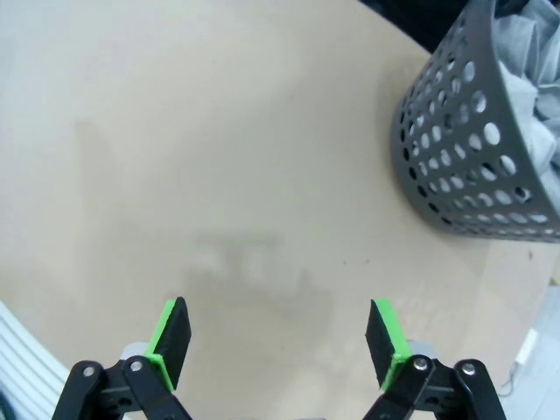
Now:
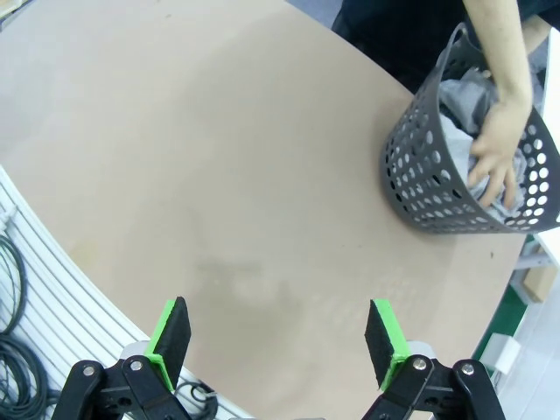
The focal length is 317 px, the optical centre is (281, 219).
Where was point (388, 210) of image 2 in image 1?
[404, 207]
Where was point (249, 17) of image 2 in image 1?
out of view
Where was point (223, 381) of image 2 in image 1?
out of view
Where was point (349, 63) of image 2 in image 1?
[342, 13]
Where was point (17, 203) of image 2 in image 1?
out of view
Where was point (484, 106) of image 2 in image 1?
[533, 63]
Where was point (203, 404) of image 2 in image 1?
out of view
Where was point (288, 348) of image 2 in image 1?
[273, 401]
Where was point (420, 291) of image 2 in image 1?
[446, 313]
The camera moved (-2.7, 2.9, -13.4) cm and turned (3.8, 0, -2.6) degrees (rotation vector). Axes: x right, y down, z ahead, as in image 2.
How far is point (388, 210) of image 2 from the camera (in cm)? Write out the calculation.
Match in image 1: (404, 207)
Lens distortion: too large to triangulate
Estimated depth ≈ 47.2 cm
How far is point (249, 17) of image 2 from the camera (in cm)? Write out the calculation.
Match in image 1: out of view, so can't triangulate
Estimated depth ≈ 50.1 cm
